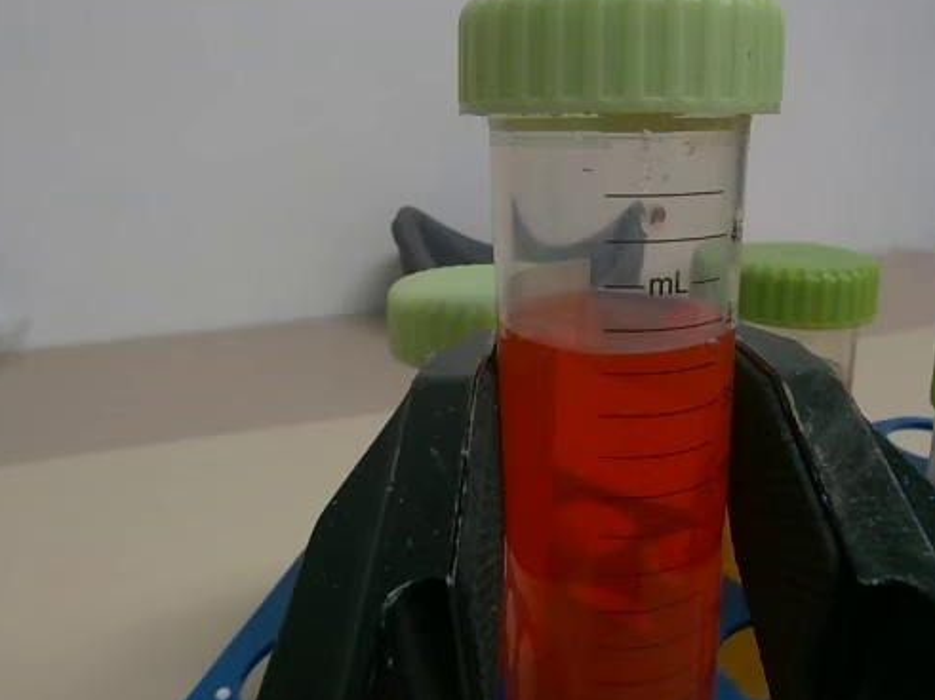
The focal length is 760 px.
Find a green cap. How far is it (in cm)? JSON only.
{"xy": [675, 46], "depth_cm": 7.0}
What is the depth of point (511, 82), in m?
0.075
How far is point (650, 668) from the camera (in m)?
0.090
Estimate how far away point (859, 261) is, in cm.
16.4
